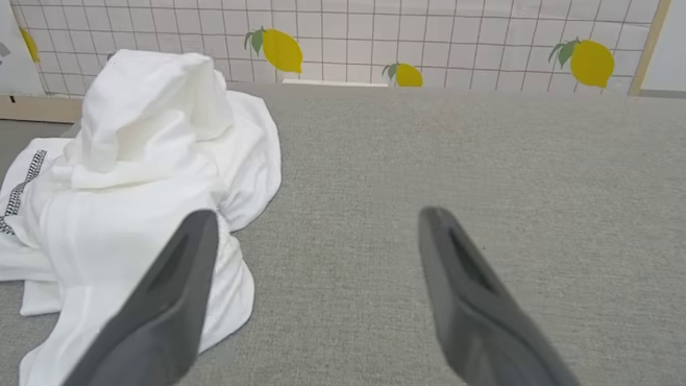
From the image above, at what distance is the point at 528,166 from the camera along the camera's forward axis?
38.5 centimetres

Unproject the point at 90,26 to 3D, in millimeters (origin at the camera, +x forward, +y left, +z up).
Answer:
(1011, 522, 346)

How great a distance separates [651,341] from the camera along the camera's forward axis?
0.870ft

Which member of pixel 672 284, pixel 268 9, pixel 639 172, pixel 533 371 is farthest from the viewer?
pixel 268 9

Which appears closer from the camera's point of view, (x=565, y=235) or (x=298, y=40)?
(x=565, y=235)

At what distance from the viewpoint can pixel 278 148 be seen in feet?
1.280

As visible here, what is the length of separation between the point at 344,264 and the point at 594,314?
0.134 metres

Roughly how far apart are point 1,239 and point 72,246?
0.082m

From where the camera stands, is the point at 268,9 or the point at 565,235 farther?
the point at 268,9

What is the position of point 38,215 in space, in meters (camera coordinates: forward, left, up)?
(0.276, 0.173, -0.013)

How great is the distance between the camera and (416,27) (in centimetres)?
96.4

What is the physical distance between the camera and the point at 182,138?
0.305 m

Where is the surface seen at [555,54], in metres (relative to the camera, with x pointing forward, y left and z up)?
(0.971, -0.388, 0.255)

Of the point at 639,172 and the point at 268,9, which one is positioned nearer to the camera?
the point at 639,172

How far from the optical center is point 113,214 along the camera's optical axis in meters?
0.259

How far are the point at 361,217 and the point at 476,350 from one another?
0.254 metres

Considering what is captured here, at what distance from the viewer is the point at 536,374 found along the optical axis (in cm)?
7.3

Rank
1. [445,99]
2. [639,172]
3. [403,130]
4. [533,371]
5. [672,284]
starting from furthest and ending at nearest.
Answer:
[445,99] > [403,130] > [639,172] > [672,284] > [533,371]

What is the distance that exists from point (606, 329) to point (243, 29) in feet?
2.903

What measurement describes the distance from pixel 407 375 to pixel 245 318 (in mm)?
87

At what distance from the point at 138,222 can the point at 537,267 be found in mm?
223

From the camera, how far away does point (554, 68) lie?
988mm

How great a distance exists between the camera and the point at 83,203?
0.262 metres
